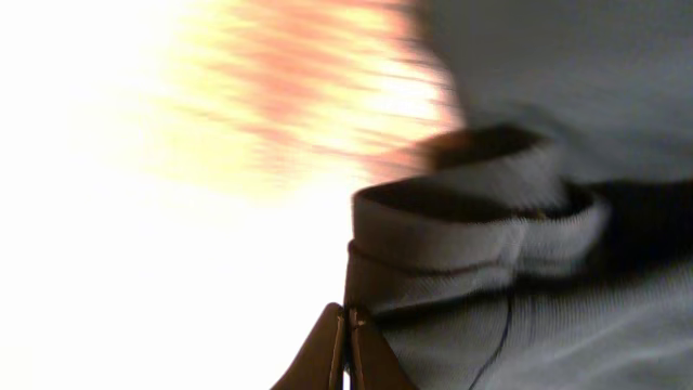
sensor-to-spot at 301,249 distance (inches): 7.0
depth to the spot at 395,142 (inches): 5.8
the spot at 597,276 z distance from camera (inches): 5.9
